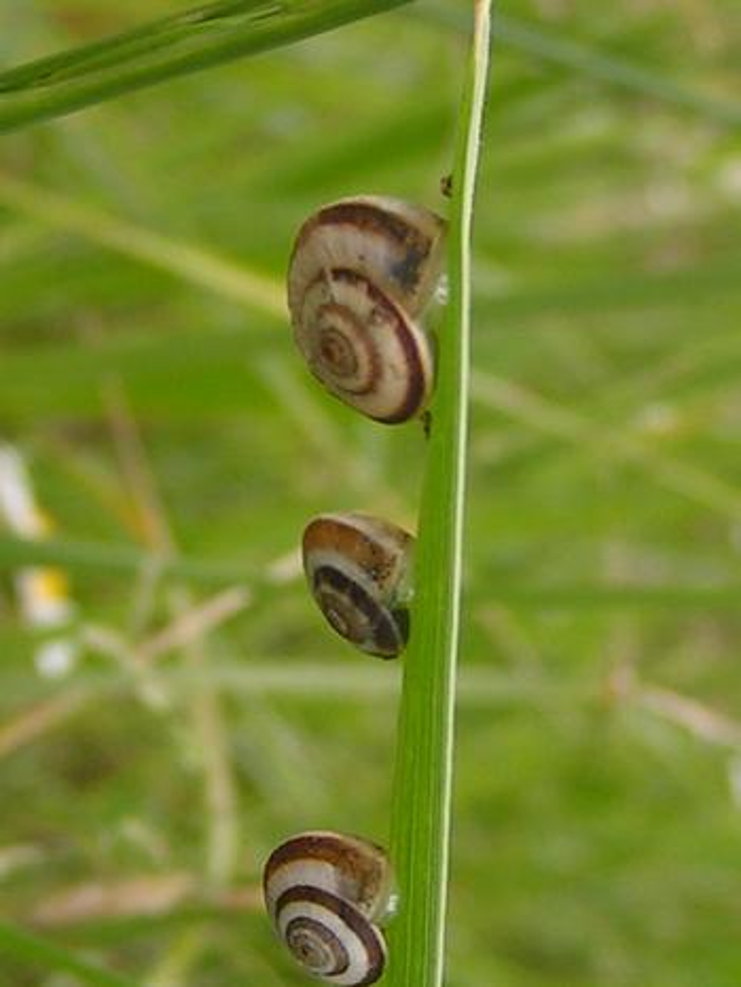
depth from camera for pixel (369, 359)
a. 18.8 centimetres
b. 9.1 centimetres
a
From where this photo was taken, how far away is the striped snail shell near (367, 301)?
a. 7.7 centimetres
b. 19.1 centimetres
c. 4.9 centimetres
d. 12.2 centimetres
b
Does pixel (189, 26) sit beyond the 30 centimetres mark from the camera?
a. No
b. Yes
a
